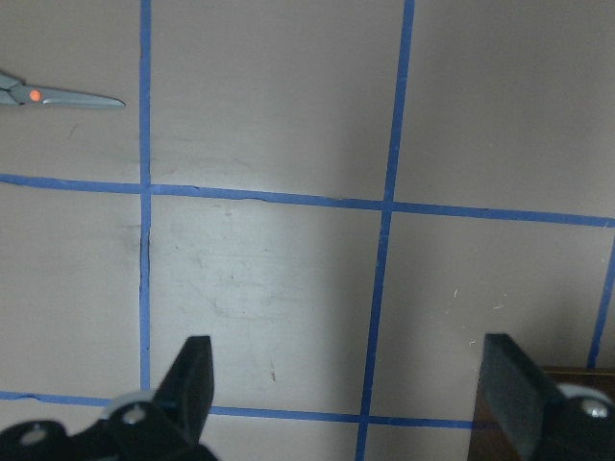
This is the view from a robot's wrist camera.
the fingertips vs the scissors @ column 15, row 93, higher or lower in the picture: lower
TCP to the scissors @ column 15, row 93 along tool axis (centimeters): 28
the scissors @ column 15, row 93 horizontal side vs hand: left
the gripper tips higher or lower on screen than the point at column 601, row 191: lower
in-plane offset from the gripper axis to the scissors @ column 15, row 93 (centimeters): left by 30, up by 11
